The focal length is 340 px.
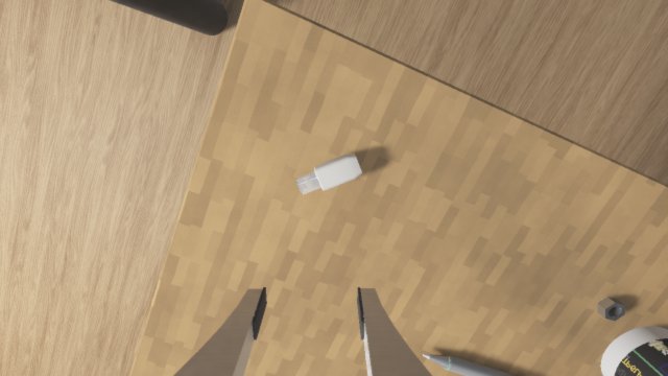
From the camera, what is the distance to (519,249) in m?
0.273

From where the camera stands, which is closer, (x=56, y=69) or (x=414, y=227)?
(x=414, y=227)

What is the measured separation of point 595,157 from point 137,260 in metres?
1.209

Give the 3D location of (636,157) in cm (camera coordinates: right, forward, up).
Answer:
(89.8, 102.0, 9.1)

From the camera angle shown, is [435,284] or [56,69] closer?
[435,284]

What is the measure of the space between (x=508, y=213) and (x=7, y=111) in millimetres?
1270

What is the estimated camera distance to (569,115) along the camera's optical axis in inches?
38.55

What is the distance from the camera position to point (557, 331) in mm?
298

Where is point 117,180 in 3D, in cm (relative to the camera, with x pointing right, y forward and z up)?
(-64.3, 101.8, 2.3)

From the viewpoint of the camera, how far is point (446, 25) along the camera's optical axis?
903mm

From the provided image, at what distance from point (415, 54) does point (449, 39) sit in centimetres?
9.5

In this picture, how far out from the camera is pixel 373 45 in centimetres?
91.5

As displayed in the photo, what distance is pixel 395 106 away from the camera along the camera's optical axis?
23.7cm

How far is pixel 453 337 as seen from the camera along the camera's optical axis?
0.979 feet

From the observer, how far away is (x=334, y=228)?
0.265 metres

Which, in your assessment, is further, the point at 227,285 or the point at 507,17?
the point at 507,17

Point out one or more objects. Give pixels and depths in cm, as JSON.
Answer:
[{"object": "plug", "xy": [331, 173], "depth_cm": 23.7}, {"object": "nut", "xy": [611, 308], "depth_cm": 28.1}]

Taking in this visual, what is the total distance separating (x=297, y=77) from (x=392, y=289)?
7.14 inches
